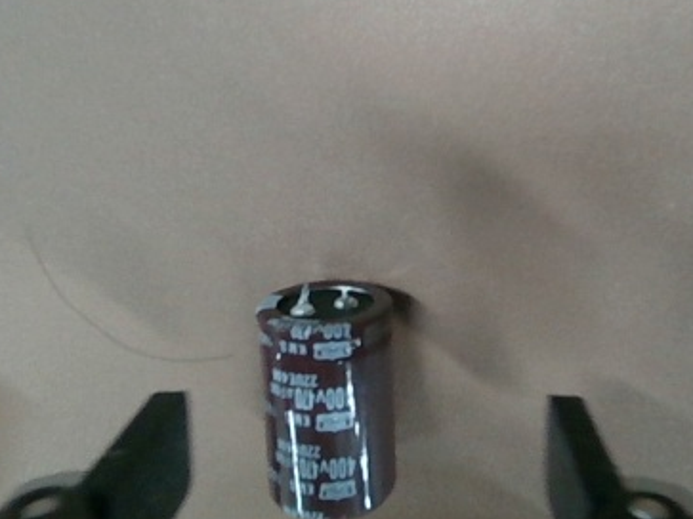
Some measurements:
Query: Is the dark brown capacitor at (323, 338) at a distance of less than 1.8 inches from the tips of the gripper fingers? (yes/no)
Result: Yes.
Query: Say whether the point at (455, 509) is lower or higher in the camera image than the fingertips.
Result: Lower.
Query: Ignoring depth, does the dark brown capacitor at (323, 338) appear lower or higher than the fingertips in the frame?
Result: Higher.
